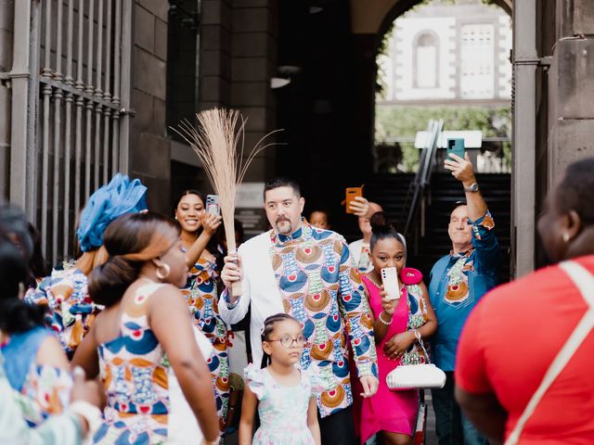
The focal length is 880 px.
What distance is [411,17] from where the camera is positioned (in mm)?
51562

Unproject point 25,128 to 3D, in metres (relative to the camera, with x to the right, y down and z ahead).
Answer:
(-1.61, -0.56, 5.24)

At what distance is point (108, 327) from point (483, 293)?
2.92 m

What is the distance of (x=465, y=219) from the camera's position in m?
5.46

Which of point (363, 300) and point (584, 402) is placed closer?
point (584, 402)

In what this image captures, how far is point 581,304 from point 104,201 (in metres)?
2.43

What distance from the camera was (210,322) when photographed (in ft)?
19.6

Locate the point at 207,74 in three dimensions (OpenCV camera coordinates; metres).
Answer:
(-1.24, -2.06, 12.26)

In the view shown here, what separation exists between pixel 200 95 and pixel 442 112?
117 feet

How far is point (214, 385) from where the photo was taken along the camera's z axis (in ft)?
19.8

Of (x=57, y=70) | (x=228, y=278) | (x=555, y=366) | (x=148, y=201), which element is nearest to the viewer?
(x=555, y=366)

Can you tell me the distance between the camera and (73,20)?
6230 millimetres

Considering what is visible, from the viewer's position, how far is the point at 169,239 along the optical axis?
306 cm

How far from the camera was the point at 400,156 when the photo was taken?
88.2 feet

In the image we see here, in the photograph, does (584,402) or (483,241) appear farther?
(483,241)

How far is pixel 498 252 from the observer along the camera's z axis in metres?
5.24

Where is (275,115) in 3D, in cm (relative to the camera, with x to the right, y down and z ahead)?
(-33, -160, 1321)

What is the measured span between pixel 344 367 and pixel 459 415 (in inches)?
34.7

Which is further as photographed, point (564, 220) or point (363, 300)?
point (363, 300)

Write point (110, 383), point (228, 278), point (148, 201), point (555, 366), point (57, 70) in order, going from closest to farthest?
point (555, 366) → point (110, 383) → point (228, 278) → point (57, 70) → point (148, 201)

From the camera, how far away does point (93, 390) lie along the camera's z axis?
257 centimetres

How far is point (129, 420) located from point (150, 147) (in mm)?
4844

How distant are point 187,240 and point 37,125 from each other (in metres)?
1.24
